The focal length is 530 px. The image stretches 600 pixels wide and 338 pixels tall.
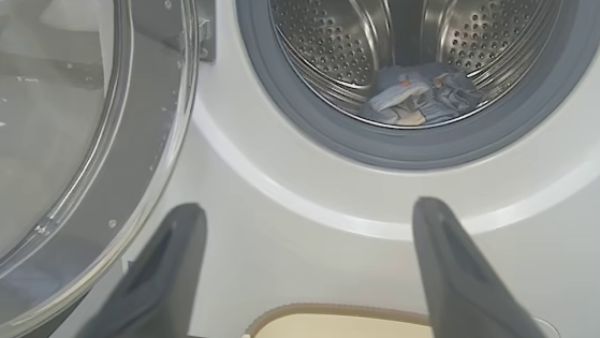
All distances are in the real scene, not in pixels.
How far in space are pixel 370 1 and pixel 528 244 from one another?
1.387ft

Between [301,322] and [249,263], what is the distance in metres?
0.09

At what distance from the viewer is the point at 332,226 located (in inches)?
22.10

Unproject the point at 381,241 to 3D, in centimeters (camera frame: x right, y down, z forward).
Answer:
(8.8, 7.8, 56.4)

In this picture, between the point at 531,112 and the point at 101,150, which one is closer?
the point at 101,150

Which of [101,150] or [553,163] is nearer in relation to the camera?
[101,150]

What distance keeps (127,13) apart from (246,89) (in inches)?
6.83

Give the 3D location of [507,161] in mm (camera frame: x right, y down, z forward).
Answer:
(209, -7, 518)

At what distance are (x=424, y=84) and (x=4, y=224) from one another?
1.514 ft

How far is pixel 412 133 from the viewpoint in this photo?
54.3 centimetres

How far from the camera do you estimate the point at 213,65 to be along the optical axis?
1.641 ft

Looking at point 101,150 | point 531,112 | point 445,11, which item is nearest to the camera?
point 101,150

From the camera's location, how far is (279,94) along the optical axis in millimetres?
508

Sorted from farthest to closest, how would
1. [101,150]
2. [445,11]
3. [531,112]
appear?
[445,11] > [531,112] > [101,150]

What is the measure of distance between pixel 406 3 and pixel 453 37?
90 millimetres

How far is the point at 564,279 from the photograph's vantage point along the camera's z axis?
56.0 centimetres

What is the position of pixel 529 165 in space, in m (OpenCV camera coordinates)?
(0.231, -0.002, 0.516)

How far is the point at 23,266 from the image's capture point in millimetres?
315

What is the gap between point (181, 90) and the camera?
0.34 meters

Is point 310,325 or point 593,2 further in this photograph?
point 310,325

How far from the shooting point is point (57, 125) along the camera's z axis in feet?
1.13

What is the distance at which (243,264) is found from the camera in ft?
1.98

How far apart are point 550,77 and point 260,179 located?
0.30 m
